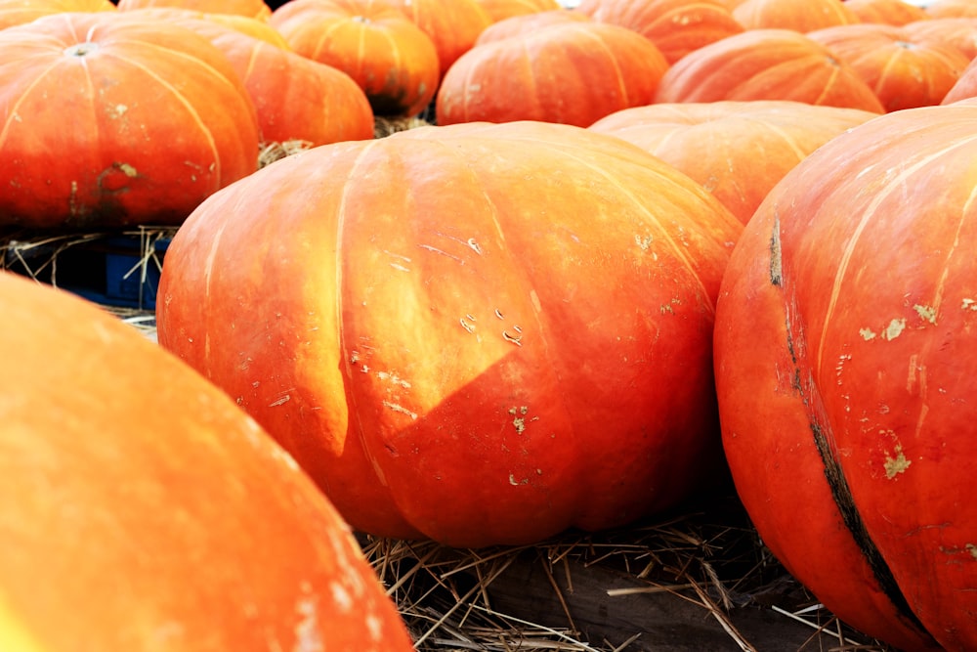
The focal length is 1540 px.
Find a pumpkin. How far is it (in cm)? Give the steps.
Pixel: (465, 325)
Edges: (160, 282), (707, 360)
Apparent span = sqrt((707 - 160)^2 + (360 - 282)^2) = 553 px
True span ≈ 60.0 cm
Depth = focal length * true span / apparent span = 1540 * 60.0 / 553 = 167.1 cm
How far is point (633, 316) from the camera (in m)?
1.672
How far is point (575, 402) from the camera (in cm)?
165.9
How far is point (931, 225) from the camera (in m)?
1.423
